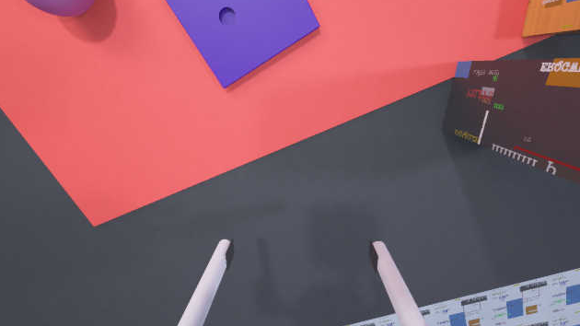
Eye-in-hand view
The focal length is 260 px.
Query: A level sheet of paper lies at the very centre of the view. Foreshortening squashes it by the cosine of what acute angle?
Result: 20 deg
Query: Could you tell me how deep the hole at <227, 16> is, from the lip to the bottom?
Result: 0.5 centimetres
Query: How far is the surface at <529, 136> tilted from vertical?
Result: 0 deg
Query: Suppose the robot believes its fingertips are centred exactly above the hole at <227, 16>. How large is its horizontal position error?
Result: 14.0 centimetres
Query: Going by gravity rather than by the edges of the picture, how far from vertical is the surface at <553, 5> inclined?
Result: 0 deg
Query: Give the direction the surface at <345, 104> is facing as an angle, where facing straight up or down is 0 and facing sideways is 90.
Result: 0 deg
